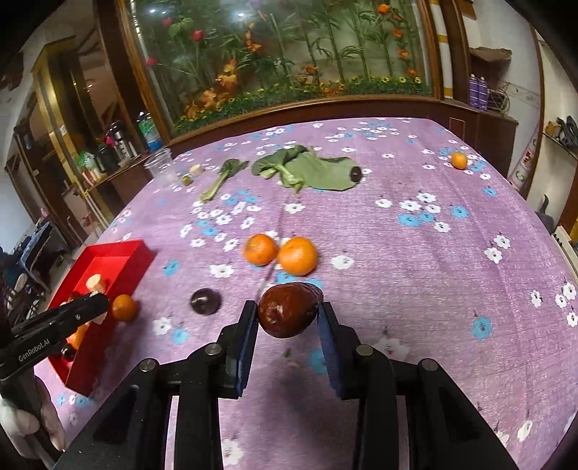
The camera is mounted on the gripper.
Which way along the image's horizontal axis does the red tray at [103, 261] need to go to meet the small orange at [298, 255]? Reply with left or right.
right

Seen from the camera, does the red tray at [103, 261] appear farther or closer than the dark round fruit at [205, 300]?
farther

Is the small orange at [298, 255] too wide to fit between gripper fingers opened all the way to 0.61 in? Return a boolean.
true

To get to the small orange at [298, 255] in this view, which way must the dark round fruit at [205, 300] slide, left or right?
right

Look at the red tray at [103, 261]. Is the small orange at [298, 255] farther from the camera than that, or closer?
closer

